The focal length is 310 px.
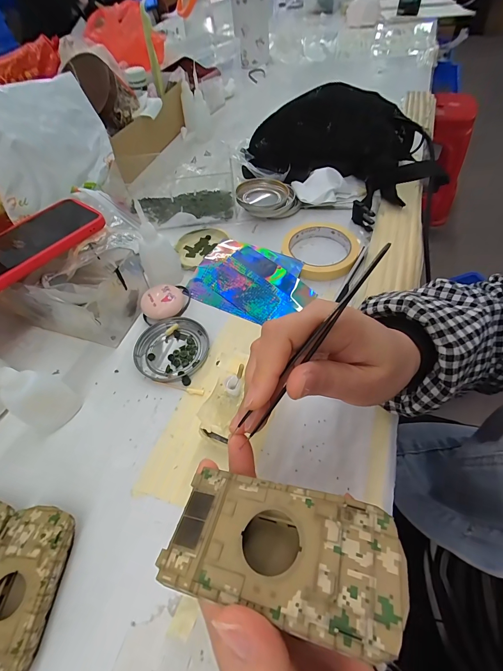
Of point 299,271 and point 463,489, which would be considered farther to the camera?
point 299,271

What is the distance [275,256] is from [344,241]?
0.100 m

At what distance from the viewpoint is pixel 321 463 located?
0.857 feet

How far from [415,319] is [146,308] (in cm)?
27.4

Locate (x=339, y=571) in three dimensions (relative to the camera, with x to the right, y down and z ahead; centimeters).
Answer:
(3.4, 9.1, 11.9)

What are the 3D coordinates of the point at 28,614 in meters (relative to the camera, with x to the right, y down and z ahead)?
(-0.144, 0.180, 0.199)

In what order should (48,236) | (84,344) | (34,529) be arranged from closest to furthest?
(34,529)
(84,344)
(48,236)

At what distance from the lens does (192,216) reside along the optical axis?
18.04 inches

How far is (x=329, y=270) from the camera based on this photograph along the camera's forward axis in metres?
0.374

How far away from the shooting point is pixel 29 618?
198mm

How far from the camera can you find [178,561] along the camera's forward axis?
132 mm

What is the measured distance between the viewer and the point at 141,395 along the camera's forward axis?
1.018 ft

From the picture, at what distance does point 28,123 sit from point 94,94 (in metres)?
0.210

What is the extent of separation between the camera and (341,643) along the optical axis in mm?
104

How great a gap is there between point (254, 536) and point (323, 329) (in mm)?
107

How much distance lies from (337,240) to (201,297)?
203mm

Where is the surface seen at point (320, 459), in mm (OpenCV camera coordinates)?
(59, 106, 263)

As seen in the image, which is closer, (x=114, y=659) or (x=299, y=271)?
(x=114, y=659)

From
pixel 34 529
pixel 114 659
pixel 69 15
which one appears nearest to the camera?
pixel 114 659

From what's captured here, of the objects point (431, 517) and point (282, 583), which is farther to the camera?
point (431, 517)

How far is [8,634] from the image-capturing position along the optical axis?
19.3 cm

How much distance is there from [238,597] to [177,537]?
0.036m

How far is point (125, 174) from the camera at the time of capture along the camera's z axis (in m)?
0.487
